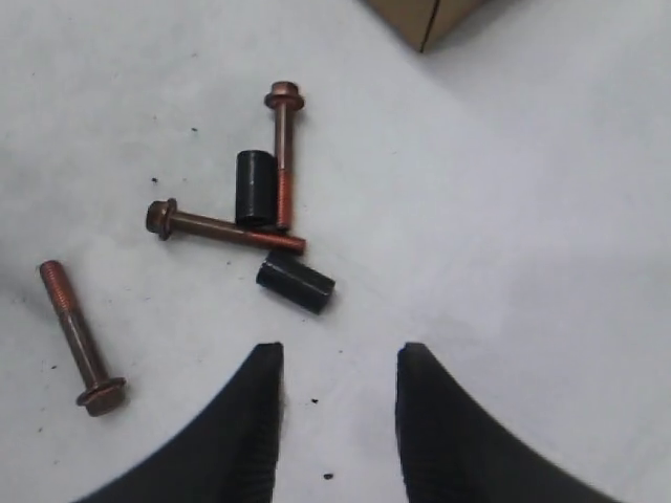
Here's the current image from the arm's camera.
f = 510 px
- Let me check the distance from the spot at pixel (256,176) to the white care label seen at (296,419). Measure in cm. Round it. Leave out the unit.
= not in this picture
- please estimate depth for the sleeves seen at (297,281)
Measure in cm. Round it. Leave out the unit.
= 24
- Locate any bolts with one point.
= (283,157)
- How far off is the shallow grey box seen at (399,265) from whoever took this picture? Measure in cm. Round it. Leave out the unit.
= can't see any shallow grey box
